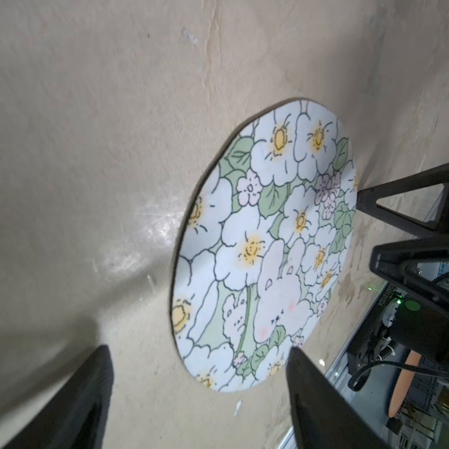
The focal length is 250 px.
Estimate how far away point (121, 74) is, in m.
0.081
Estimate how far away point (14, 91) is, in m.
0.066
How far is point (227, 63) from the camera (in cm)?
10.3
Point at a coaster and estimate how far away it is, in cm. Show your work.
Pixel: (268, 226)
Edges: (208, 387), (318, 104)
Size in pixels = √((318 - 208)² + (387 - 104)²) = 304 px
Physical size ≈ 16.8 cm
Distance = focal length × physical size / size in pixels = 250 × 16.8 / 304 = 13.8 cm
